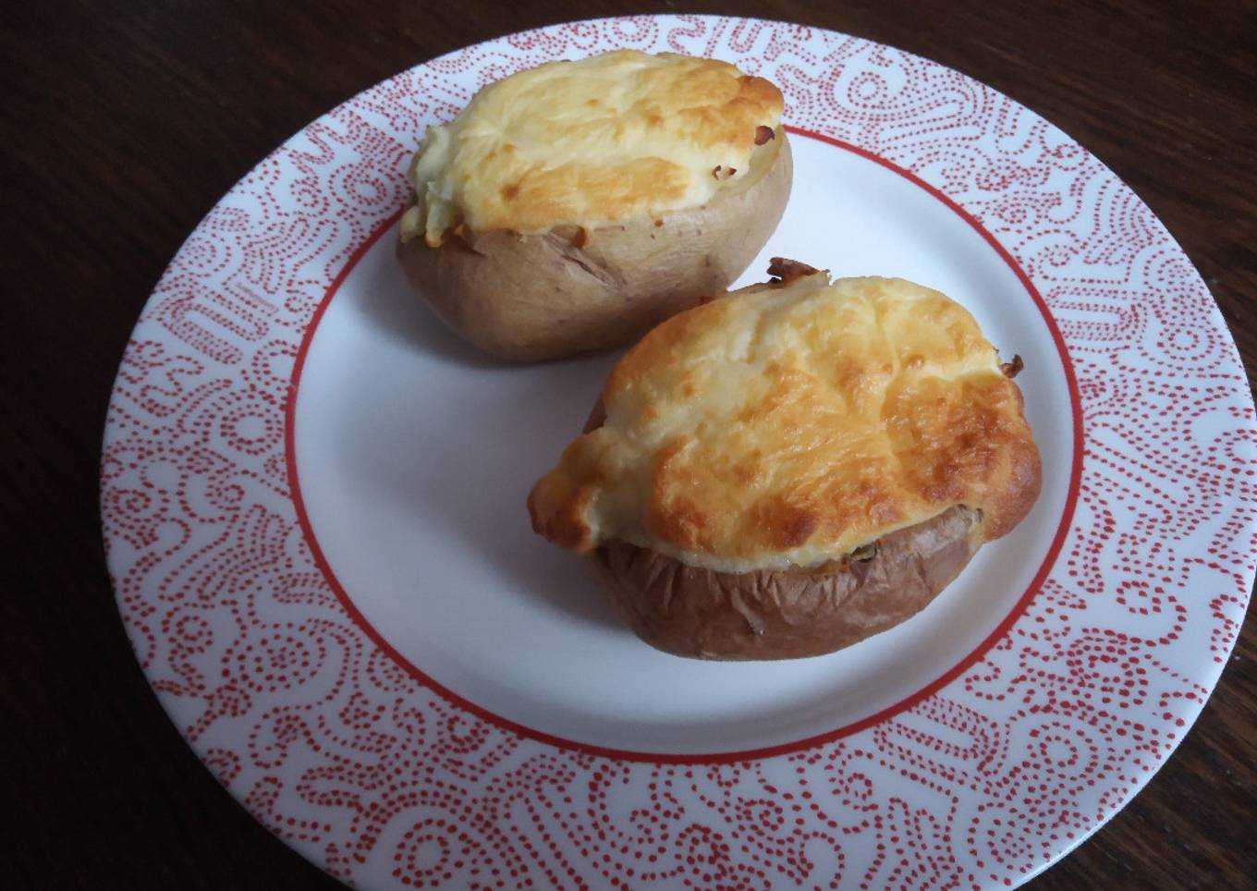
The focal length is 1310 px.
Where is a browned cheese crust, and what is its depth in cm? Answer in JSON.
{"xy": [593, 201], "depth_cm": 30.5}
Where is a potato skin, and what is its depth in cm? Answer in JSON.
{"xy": [593, 273], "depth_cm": 31.5}
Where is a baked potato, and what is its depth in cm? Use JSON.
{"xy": [792, 468], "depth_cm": 27.0}
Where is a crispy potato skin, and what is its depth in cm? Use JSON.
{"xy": [779, 593], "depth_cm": 27.1}
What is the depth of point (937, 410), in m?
0.280
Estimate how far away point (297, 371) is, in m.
0.338
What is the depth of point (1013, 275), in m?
0.353
